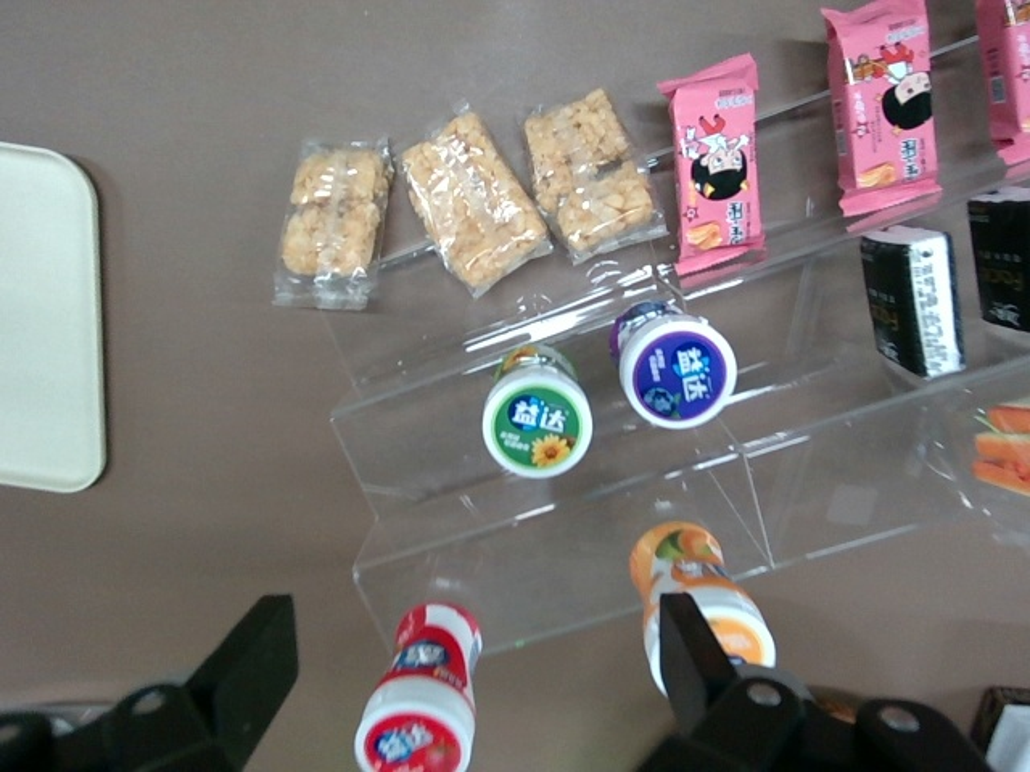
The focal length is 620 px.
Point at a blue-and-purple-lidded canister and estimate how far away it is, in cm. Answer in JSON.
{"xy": [678, 365], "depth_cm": 29.8}
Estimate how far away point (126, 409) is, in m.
0.492
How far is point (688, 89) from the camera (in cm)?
36.2
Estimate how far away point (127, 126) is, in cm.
43.9
